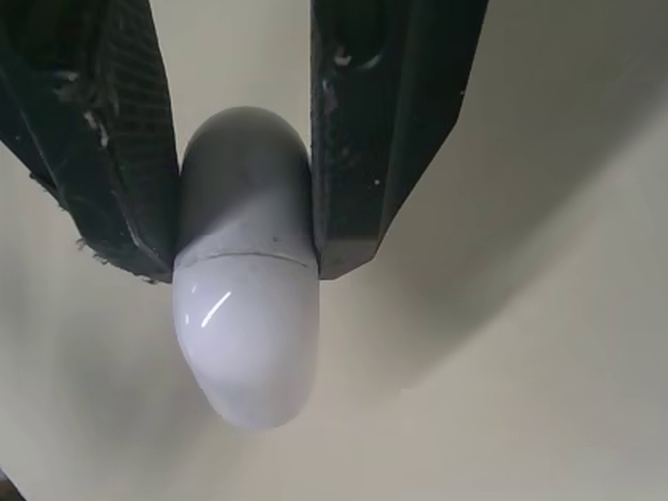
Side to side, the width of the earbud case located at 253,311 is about 1.9 cm.
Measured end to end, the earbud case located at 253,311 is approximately 4.7 cm.
